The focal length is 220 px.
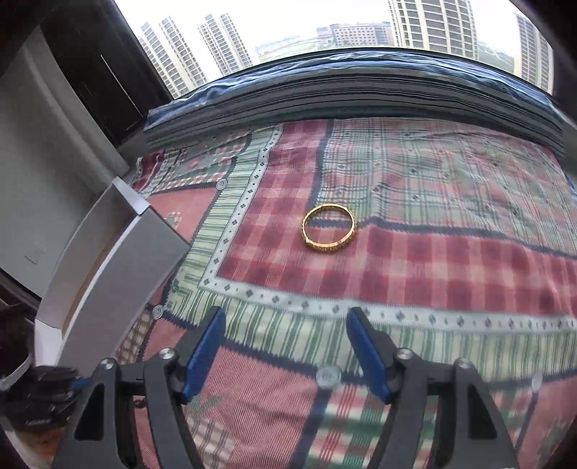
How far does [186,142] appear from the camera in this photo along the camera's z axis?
1.787ft

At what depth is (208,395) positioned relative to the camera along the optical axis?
192 mm

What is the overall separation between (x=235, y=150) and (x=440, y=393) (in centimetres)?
48.0

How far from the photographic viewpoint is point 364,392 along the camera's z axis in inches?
6.07

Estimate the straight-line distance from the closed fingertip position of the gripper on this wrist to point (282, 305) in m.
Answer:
0.10

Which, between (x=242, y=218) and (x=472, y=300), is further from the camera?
(x=242, y=218)

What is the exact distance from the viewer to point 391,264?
207 mm

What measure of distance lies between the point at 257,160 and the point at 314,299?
278 mm

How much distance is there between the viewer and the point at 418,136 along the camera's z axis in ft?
0.94

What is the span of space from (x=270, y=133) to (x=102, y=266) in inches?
15.17

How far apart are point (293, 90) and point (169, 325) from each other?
1.543 feet

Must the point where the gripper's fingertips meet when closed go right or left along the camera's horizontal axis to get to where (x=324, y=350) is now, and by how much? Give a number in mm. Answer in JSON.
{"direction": "right", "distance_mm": 34}

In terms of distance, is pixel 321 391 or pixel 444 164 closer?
pixel 321 391

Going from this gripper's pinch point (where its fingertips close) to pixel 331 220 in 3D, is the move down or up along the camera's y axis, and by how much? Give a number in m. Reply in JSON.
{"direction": "up", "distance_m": 0.071}

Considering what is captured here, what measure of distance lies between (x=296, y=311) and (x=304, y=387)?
0.251 feet

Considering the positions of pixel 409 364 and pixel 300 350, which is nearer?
pixel 409 364

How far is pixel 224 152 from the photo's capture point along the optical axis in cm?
43.6

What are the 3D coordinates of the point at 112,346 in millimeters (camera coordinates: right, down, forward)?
(-280, 157, 251)

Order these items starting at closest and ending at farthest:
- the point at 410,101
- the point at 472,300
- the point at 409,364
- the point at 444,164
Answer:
the point at 409,364
the point at 472,300
the point at 444,164
the point at 410,101

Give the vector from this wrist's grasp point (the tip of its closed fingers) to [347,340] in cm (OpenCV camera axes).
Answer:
(5.5, 4.6, 5.4)

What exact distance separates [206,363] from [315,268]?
0.17 m

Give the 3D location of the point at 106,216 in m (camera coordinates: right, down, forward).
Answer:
(-0.445, -0.083, 0.414)

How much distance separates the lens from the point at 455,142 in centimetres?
25.3

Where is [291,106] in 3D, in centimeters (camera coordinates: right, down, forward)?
(1.3, -29.8, 39.4)

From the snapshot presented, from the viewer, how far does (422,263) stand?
0.20 m

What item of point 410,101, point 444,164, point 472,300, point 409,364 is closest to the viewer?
point 409,364

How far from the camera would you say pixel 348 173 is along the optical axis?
292 mm
